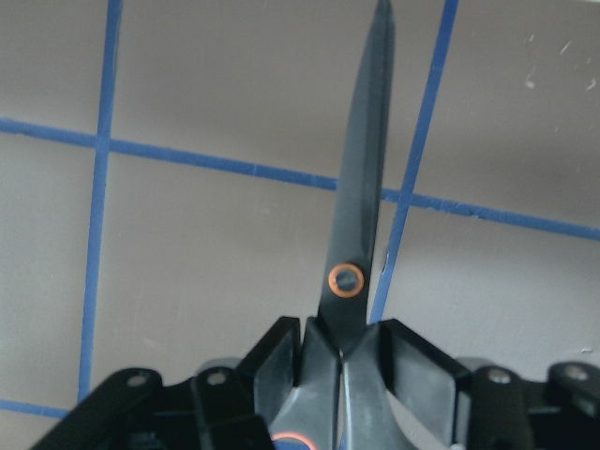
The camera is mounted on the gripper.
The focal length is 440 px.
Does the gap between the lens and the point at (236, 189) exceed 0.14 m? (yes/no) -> Yes
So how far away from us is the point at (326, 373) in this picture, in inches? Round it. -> Around 5 in
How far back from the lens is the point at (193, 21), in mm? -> Around 311 mm
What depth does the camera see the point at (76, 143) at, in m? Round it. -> Around 0.33 m
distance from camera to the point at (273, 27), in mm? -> Around 313 mm
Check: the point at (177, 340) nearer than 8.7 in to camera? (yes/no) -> No
